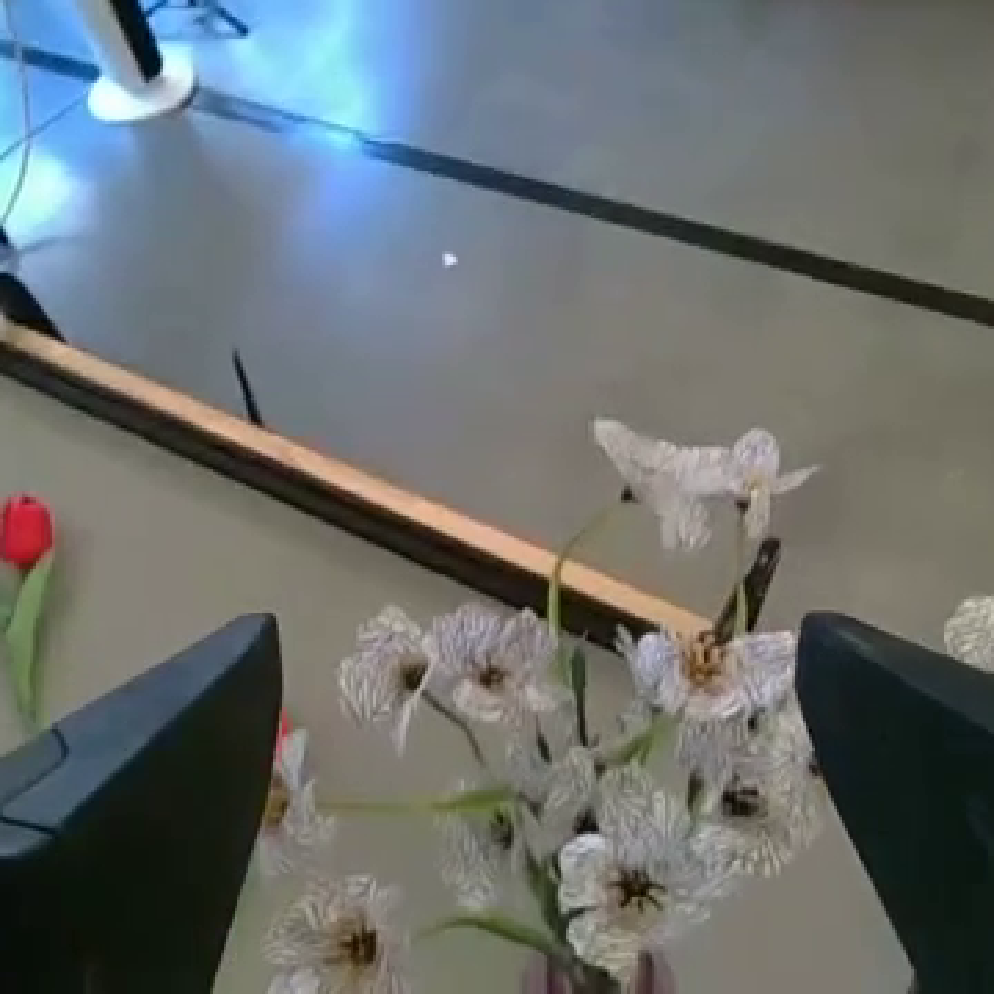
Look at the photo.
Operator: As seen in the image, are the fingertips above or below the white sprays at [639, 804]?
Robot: above
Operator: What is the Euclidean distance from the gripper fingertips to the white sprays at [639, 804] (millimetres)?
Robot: 86 millimetres
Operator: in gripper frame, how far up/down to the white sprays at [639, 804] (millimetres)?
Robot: down 65 millimetres
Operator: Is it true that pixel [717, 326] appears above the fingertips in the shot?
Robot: yes
